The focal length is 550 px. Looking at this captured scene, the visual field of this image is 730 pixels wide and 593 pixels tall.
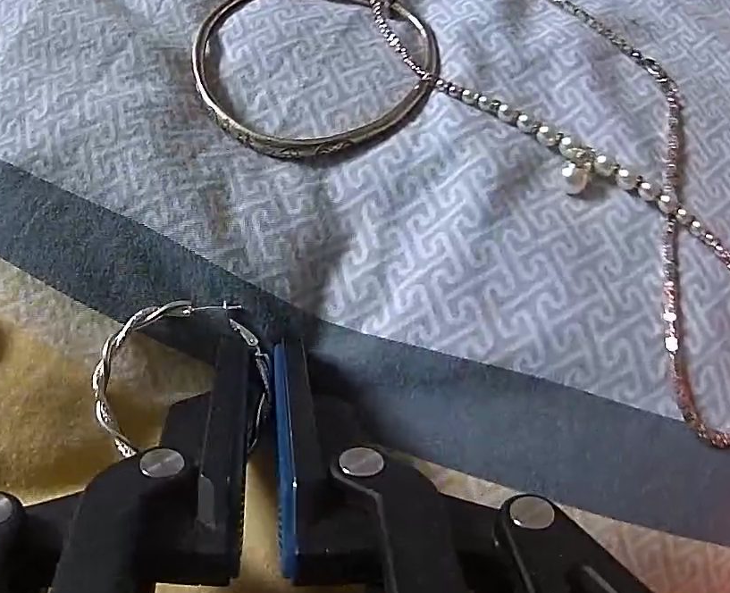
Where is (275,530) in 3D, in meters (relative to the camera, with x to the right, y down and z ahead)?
(-0.014, 0.043, 0.094)

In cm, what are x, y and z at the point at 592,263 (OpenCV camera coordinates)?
(5.0, -0.6, 11.4)

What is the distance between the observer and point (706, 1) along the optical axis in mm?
150

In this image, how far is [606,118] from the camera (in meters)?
0.129

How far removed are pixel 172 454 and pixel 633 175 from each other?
0.117 metres

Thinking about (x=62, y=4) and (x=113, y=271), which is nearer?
(x=113, y=271)

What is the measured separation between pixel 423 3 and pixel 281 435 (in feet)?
0.419

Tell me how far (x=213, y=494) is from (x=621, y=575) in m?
0.058

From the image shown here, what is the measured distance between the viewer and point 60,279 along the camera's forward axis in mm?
108

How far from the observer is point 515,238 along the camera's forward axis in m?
0.117

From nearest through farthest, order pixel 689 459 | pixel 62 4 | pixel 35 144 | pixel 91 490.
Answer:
pixel 91 490 → pixel 689 459 → pixel 35 144 → pixel 62 4

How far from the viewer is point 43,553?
2.45 inches

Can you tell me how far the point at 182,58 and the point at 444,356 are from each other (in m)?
0.105

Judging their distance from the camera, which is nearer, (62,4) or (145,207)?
(145,207)

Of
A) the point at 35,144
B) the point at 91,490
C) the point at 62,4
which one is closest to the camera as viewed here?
the point at 91,490

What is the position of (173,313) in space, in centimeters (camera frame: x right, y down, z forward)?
(-3.9, 0.4, 10.8)

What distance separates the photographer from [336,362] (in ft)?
0.348

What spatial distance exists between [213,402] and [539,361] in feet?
0.204

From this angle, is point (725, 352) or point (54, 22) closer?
point (725, 352)

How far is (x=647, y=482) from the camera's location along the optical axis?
0.317 feet

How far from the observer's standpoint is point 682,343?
107mm

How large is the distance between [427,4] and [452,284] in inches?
3.51

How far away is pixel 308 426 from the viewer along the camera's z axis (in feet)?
0.290
